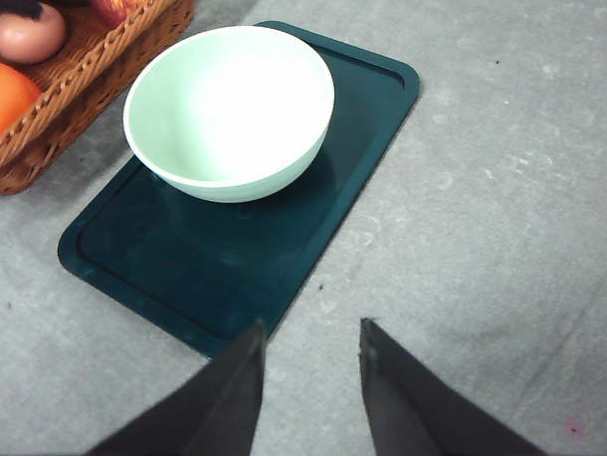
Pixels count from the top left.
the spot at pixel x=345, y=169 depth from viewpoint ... 32.5 centimetres.
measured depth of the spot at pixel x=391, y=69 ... 36.2 centimetres.
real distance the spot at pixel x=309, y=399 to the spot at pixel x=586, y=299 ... 17.7 centimetres.
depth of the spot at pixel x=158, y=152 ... 29.9 centimetres.
